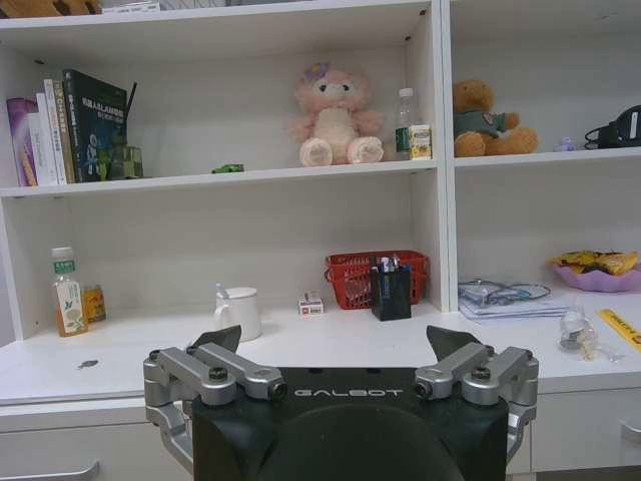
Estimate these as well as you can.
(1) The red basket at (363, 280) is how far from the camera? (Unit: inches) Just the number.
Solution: 37.2
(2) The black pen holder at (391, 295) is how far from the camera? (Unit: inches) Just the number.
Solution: 33.8
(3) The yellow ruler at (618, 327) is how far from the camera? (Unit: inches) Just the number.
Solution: 28.5
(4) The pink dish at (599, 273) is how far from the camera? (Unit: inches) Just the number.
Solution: 36.9
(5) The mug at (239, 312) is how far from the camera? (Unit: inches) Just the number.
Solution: 30.9
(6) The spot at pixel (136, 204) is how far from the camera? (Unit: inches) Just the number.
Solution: 43.2
